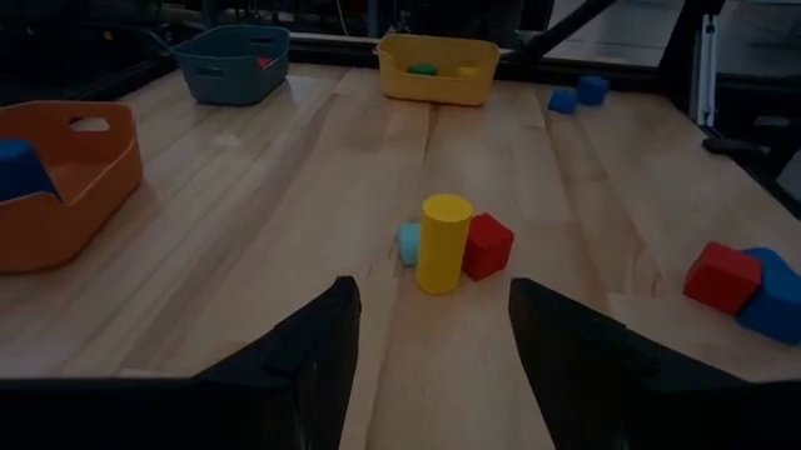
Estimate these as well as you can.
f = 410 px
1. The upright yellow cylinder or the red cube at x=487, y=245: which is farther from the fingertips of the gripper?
The red cube.
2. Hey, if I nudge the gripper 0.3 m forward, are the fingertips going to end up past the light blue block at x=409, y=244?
Yes.
